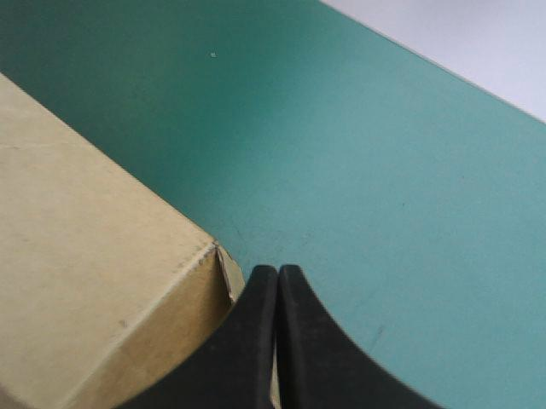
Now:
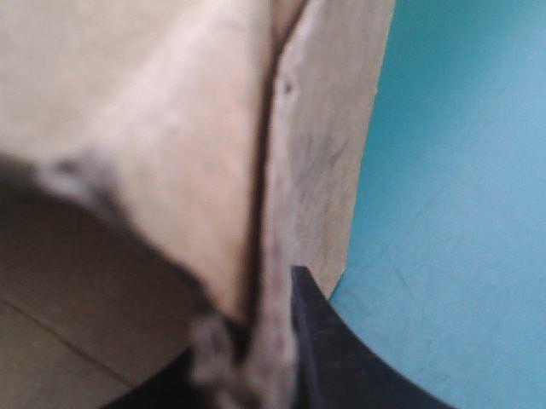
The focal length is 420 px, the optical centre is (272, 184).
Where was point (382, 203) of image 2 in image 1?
[232, 194]
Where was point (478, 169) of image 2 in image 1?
[284, 171]
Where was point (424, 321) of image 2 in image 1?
[249, 257]
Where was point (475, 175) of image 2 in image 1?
[282, 175]
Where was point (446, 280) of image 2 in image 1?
[261, 235]
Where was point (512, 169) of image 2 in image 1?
[301, 171]
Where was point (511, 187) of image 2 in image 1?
[299, 182]
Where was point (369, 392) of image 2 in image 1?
on the gripper
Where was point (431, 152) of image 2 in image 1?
[260, 162]
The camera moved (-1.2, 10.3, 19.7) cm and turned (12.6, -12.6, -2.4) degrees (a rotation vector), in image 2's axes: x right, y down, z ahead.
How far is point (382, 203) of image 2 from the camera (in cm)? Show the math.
In image 1: (232, 194)
Lens distortion: small
Corrected for the turn = (232, 194) rotated by (-12.6, 12.6, 2.4) degrees = (323, 289)
Parallax in y = 289 - 203 = 86 px
Pixels from centre = 289 - 184 = 105 px
Depth = (focal length * move down - pixels from centre * move ahead) / parallax = (420 * 10.3 - 105 * 19.7) / 86 = (4326 - 2068.5) / 86 = 2257.5 / 86 = 26.2 cm
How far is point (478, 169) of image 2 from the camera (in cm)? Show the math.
In image 1: (284, 171)
Lens distortion: small
Corrected for the turn = (284, 171) rotated by (-12.6, 12.6, 2.4) degrees = (379, 268)
Parallax in x = 379 - 478 = -99 px
Pixels from centre = 379 - 272 = 107 px
Depth = (focal length * move right - pixels from centre * move ahead) / parallax = (420 * (-1.2) - 107 * 19.7) / (-99) = (-504 - 2107.9) / (-99) = -2611.9 / (-99) = 26.4 cm
